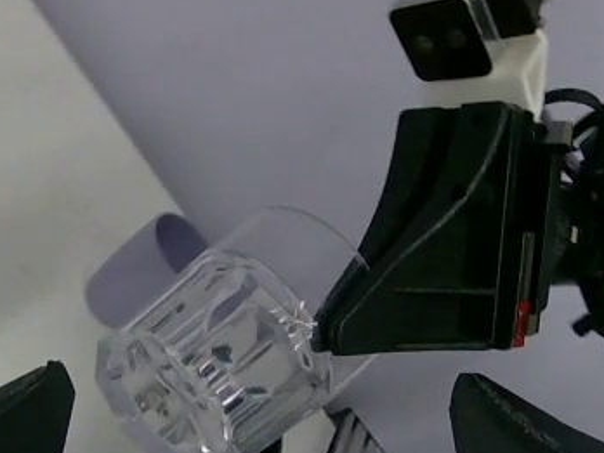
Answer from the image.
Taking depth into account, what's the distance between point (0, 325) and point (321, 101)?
42.7 centimeters.
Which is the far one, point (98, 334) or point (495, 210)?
Point (98, 334).
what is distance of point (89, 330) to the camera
59.2 centimeters.
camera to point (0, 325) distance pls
51.8 centimeters.
